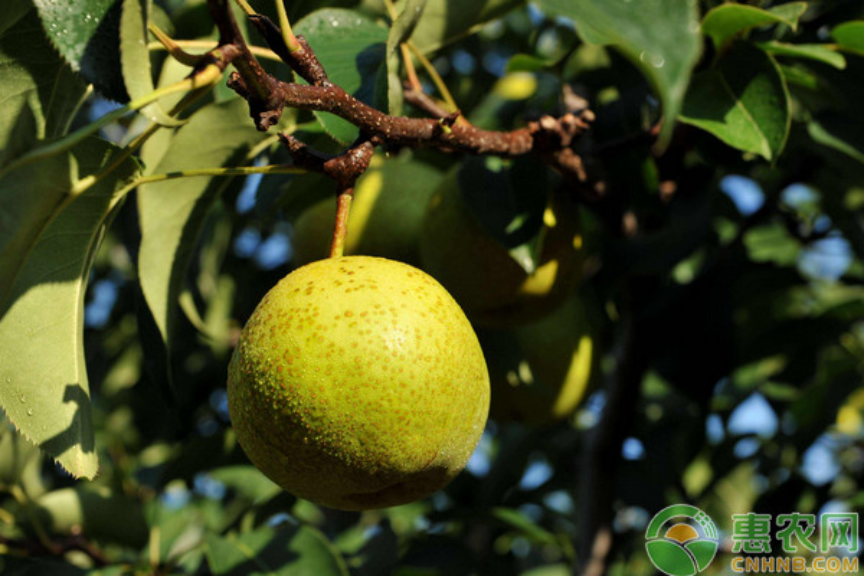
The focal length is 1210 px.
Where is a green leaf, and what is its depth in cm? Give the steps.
Location: (185, 200)
Opposite edges: (147, 304), (225, 102)
Apparent span = √((225 - 147)² + (304 - 102)²) = 217 px
Actual span ≈ 7.6 cm
Distance = focal length · actual span / apparent span = 1210 · 7.6 / 217 = 42.4 cm
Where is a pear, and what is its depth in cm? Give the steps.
Location: (357, 383)
Opposite edges: (234, 354), (487, 412)
Apparent span = √((487 - 234)² + (412 - 354)²) = 260 px
Actual span ≈ 7.5 cm
Distance = focal length · actual span / apparent span = 1210 · 7.5 / 260 = 34.9 cm
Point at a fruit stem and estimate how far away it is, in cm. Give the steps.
Location: (342, 222)
Opposite edges: (334, 257), (347, 187)
Apparent span = √((347 - 334)² + (257 - 187)²) = 71 px
Actual span ≈ 2.2 cm
Distance = focal length · actual span / apparent span = 1210 · 2.2 / 71 = 37.5 cm
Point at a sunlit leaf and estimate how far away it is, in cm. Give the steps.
Location: (349, 61)
Opposite edges: (337, 9), (356, 137)
Apparent span = √((356 - 337)² + (137 - 9)²) = 129 px
Actual span ≈ 4.4 cm
Distance = focal length · actual span / apparent span = 1210 · 4.4 / 129 = 41.3 cm
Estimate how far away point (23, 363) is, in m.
0.368
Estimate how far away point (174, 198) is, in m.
0.425
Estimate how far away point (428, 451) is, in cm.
35.3
